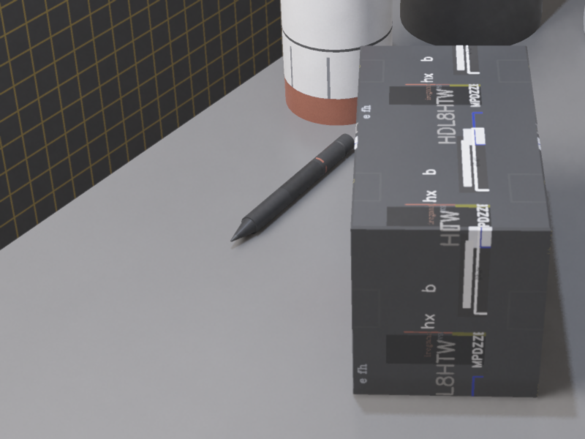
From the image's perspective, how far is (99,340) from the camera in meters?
0.576

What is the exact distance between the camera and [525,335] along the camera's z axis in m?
0.522

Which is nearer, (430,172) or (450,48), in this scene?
(430,172)

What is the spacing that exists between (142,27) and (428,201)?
73.5cm

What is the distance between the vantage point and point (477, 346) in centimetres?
52.7

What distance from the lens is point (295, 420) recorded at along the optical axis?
53.5 cm

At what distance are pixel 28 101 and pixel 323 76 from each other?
1.617ft

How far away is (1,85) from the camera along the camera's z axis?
1094mm

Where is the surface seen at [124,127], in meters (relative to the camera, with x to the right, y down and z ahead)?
(-0.143, -0.078, 1.232)

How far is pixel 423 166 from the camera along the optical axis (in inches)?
20.76

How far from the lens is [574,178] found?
25.80 inches

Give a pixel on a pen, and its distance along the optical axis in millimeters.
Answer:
[294, 186], 644 millimeters

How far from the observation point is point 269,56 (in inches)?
54.11

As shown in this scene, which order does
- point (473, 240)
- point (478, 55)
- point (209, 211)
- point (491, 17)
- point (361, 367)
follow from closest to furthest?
point (473, 240) < point (361, 367) < point (478, 55) < point (209, 211) < point (491, 17)

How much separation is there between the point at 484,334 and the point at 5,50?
0.652 m

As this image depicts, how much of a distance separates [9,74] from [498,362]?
65.8cm

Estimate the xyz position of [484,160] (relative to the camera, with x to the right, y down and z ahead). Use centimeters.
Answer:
(7.0, -2.2, 52.9)

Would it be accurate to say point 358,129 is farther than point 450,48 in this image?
No
